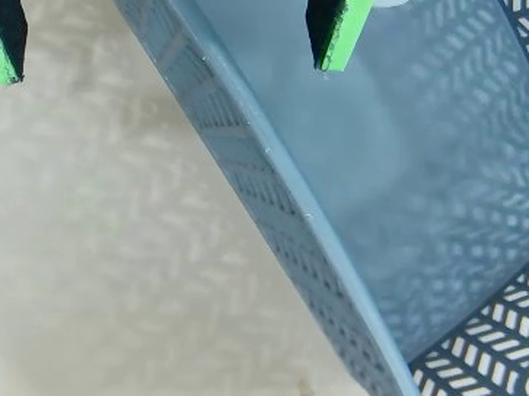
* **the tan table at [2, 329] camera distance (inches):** 9
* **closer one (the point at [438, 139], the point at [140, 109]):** point at [140, 109]
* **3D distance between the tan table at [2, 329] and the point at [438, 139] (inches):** 10
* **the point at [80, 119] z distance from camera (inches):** 9
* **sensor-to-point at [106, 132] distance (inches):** 9
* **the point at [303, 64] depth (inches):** 10
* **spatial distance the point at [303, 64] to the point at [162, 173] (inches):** 4
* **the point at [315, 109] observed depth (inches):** 10
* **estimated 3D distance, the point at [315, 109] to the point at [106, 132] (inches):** 4
